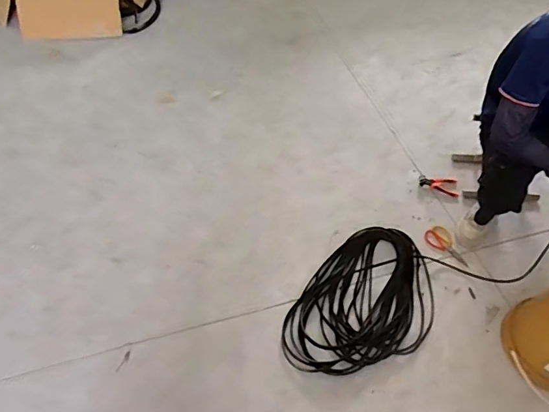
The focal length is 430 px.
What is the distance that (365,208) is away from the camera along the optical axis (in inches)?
70.46

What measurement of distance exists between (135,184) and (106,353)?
2.305 ft

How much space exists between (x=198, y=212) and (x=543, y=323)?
1267 millimetres

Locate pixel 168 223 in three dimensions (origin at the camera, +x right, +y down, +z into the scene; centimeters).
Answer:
(-43.2, 7.3, 174.1)

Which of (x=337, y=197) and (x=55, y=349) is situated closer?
(x=55, y=349)

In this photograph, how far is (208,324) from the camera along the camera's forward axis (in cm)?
147.3

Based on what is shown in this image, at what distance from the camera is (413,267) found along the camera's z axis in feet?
5.419

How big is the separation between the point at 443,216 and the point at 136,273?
1232 millimetres

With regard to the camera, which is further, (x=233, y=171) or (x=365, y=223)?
(x=233, y=171)

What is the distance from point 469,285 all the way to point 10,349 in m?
1.616

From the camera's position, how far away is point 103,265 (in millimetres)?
1543

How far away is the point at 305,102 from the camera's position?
2.225 meters

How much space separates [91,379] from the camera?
135.8cm

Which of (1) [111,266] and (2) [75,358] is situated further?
(1) [111,266]

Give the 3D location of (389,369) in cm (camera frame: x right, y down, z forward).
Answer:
(38.1, 54.0, 144.4)

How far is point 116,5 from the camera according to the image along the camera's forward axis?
2315 mm

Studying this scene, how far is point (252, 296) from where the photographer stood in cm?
156.9

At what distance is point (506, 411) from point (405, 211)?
76.8 cm

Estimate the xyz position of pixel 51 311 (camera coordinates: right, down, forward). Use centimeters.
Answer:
(-78.1, 36.8, 146.9)

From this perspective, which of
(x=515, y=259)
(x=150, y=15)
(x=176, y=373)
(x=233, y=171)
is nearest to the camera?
(x=176, y=373)

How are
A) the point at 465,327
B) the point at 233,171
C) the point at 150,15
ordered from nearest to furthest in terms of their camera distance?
the point at 465,327 → the point at 233,171 → the point at 150,15

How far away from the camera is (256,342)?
1435 mm

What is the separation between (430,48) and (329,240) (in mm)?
1377
